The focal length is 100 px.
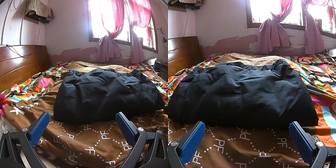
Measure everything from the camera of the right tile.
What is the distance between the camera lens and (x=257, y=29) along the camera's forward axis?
1335 mm

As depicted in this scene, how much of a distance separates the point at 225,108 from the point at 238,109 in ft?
0.111

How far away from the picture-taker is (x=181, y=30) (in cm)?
108.6

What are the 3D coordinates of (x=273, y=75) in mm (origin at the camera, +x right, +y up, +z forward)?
(72, 29, 333)

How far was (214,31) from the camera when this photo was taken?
141.2cm

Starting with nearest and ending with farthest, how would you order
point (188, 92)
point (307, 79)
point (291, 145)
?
1. point (291, 145)
2. point (188, 92)
3. point (307, 79)

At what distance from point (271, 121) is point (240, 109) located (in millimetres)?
79

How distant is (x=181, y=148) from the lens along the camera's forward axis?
5.3 centimetres

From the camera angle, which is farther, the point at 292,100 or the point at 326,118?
the point at 326,118

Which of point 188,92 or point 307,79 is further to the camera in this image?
point 307,79

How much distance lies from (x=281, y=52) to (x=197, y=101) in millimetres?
1398

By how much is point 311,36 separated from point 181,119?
5.485ft

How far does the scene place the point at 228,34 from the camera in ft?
4.641

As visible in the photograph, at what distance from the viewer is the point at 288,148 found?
19.2 centimetres

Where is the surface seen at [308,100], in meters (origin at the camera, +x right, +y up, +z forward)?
(0.155, -0.042, 0.240)

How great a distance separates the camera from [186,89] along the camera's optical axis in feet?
0.944

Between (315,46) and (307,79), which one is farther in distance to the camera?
(315,46)

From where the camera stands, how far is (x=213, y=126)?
0.243m

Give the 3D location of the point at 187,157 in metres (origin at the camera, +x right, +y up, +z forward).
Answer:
(-0.057, -0.064, 0.056)

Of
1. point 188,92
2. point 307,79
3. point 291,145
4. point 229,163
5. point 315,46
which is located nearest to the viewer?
point 229,163

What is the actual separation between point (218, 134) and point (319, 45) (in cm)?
164.2

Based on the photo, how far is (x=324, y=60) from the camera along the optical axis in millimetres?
1060

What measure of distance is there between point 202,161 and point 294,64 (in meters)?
0.776
